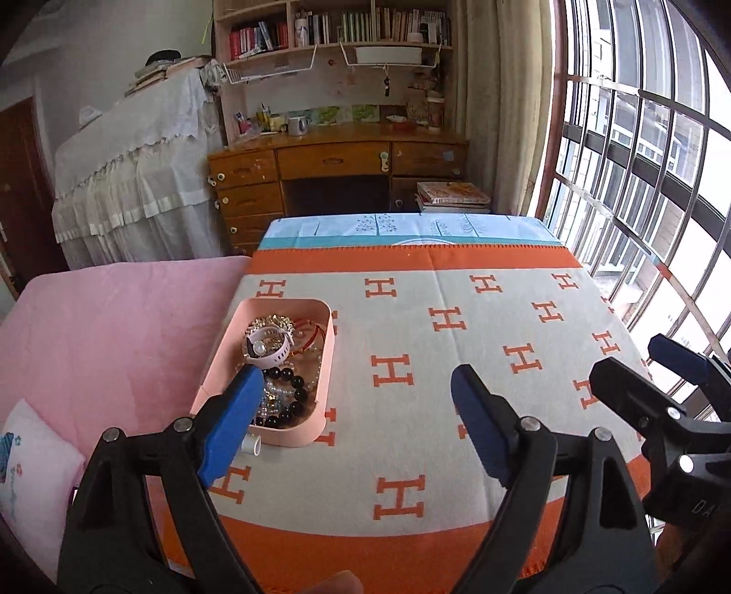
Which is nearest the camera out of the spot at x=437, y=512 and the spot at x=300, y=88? The closer one is the spot at x=437, y=512.
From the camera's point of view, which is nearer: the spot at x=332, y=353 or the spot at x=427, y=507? Going with the spot at x=427, y=507.
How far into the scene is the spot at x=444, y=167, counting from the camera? About 113.9cm from the camera.
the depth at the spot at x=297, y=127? It's roughly 118.0cm from the lens.
